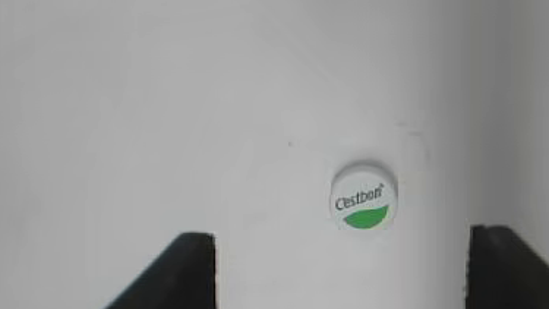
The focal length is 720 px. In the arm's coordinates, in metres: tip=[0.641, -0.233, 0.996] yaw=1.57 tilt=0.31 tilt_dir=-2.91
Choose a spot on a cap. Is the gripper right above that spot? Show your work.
Cap: at (362, 194)
Where the gripper would land: (368, 131)
Error right in the picture ≈ -0.002 m
Error up in the picture ≈ -0.028 m
Picture right, in the arm's axes = (cos(yaw), sin(yaw)) = (cos(1.57), sin(1.57)) = (0.001, 1.000)
Picture up, in the arm's axes = (-sin(yaw), cos(yaw)) = (-1.000, 0.001)
Move = error right · picture right + error up · picture up = -0.002 · (0.001, 1.000) + (-0.028) · (-1.000, 0.001) = (0.028, -0.002) m
New position = tip + move = (0.641, -0.233) + (0.028, -0.002) = (0.669, -0.235) m
Distance to move = √(0.028² + (-0.002)²) = 0.028 m
Lined up (within 0.02 m)? 0.028 ≥ 0.02, so no
